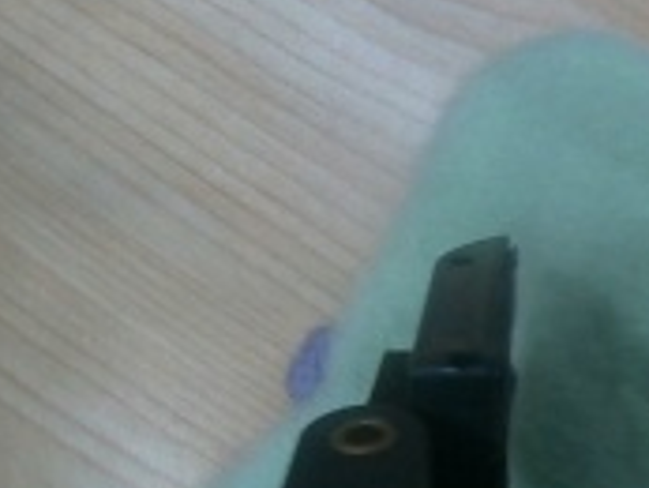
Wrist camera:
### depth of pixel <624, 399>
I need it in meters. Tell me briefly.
0.113 m or so.

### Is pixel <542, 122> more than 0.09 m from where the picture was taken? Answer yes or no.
yes

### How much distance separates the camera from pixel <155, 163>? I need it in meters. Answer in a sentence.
Its depth is about 0.168 m.

